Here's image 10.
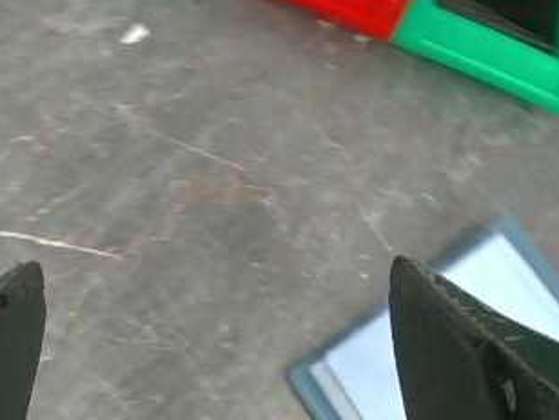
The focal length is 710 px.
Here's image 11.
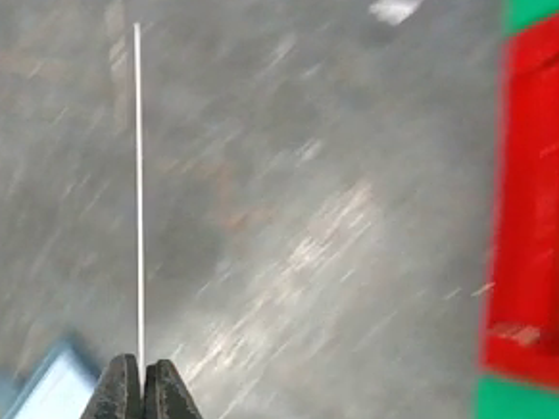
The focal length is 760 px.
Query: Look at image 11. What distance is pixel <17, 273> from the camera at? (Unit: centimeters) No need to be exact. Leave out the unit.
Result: 40
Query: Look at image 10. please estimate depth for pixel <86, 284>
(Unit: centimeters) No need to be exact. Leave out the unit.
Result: 38
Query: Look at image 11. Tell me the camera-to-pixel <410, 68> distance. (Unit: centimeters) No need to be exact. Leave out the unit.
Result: 33
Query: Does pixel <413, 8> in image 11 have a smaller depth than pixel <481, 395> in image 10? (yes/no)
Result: No
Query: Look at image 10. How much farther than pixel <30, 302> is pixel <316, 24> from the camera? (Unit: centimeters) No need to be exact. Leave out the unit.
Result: 33
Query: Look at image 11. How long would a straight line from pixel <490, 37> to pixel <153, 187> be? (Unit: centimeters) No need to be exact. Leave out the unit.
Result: 16
